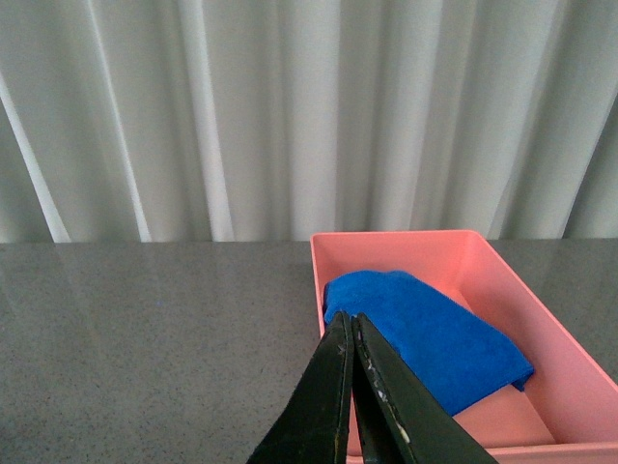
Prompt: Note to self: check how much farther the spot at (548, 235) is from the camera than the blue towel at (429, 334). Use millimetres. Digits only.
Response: 331

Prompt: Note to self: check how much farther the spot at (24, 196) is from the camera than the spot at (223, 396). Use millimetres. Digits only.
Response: 280

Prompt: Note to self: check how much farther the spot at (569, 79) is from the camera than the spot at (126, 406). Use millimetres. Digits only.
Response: 195

